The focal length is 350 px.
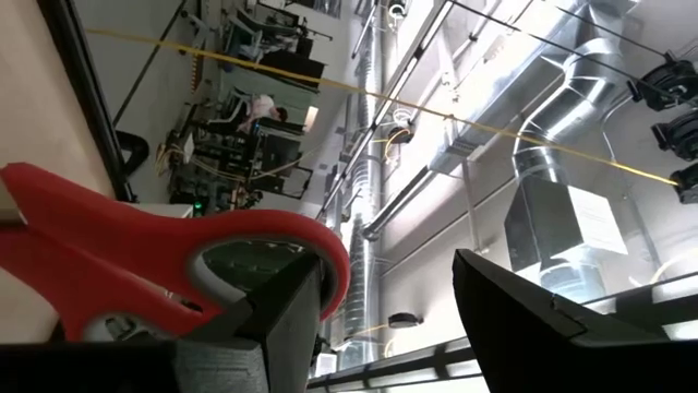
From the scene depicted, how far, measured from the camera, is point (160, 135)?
11.961ft

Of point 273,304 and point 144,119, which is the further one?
point 144,119

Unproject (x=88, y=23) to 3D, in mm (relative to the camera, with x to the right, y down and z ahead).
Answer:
(-1468, -987, 1949)

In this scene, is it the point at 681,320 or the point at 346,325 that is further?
the point at 346,325

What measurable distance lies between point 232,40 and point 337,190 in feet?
9.395

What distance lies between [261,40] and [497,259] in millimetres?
3370

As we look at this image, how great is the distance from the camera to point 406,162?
16.563ft

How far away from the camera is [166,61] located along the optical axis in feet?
10.853

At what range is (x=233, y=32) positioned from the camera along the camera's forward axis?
376.1 cm

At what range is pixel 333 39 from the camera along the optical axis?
549.2cm

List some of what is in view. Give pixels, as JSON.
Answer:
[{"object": "handle", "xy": [164, 239]}]

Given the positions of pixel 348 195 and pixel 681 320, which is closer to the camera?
pixel 681 320

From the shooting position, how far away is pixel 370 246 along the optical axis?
5.238 metres

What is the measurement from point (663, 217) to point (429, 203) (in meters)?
2.556

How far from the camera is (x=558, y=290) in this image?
1905 mm

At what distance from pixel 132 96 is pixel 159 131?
863 mm

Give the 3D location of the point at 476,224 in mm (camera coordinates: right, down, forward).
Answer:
(1214, 235, 3444)

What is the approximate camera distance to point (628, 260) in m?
1.934
